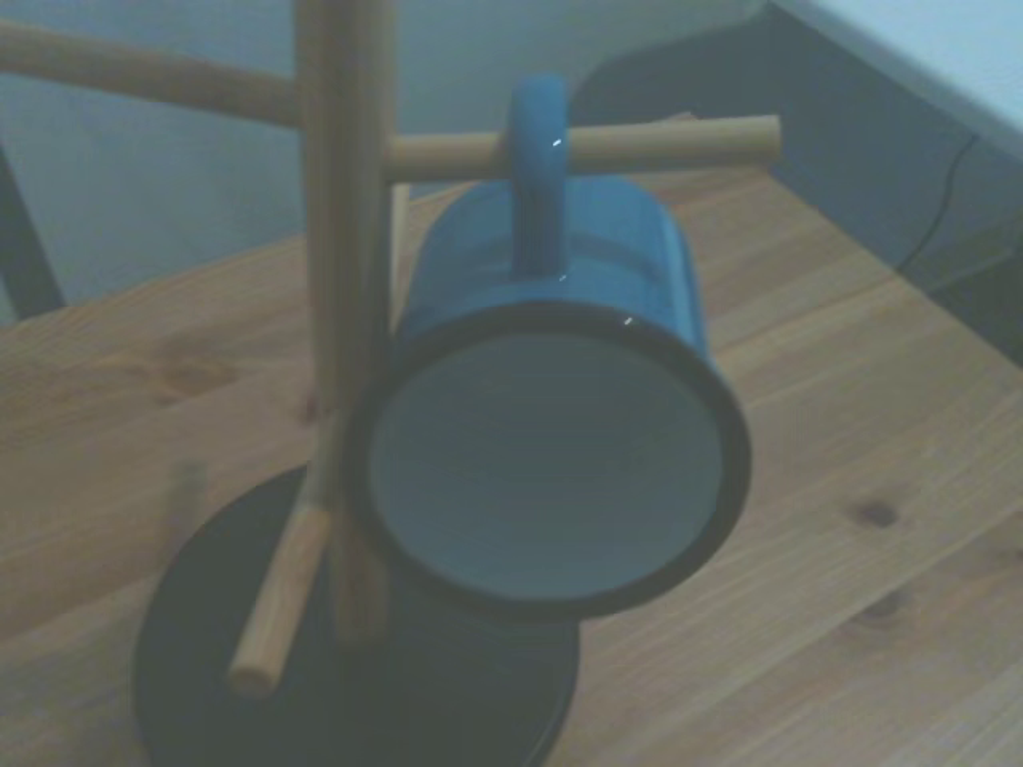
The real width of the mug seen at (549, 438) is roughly 9 centimeters.
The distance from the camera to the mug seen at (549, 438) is 23 centimeters.
